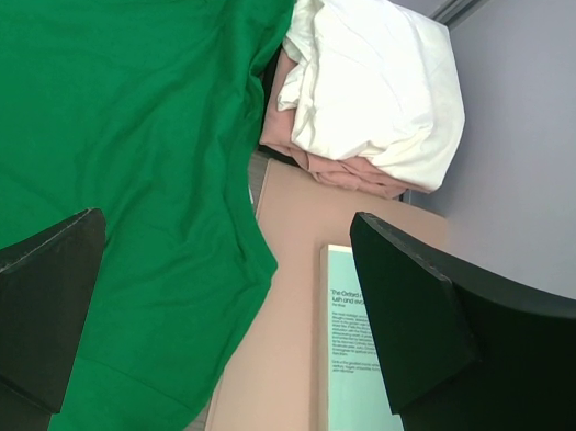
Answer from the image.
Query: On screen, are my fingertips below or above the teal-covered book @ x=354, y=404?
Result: In the image, the fingertips are above the teal-covered book @ x=354, y=404.
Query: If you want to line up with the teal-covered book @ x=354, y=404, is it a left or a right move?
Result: To center on the teal-covered book @ x=354, y=404, the arm must translate right.
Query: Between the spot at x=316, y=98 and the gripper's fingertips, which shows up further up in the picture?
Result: In the picture, the spot at x=316, y=98 appears further up.
